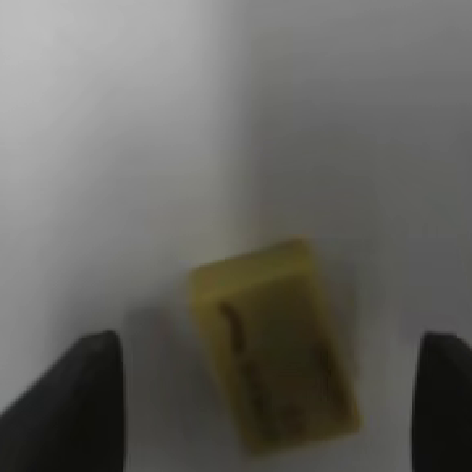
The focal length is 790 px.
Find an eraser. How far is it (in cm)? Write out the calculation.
Location: (273, 348)
Opposite edges: (243, 255), (299, 445)
Span in pixels = sqrt((299 - 243)^2 + (445 - 255)^2) = 198 px
True span: about 3.3 cm
Depth = focal length * true span / span in pixels = 790 * 3.3 / 198 = 13.2 cm
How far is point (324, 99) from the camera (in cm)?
12.6
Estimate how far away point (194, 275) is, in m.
0.131
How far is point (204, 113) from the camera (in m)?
0.126
